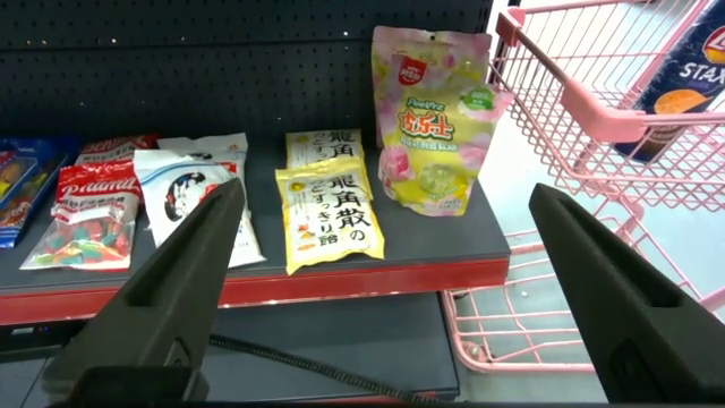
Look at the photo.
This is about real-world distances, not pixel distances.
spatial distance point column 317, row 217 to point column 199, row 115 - 28.4 centimetres
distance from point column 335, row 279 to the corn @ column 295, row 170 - not in this picture
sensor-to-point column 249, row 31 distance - 51.8 centimetres
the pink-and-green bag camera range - 44.3 centimetres
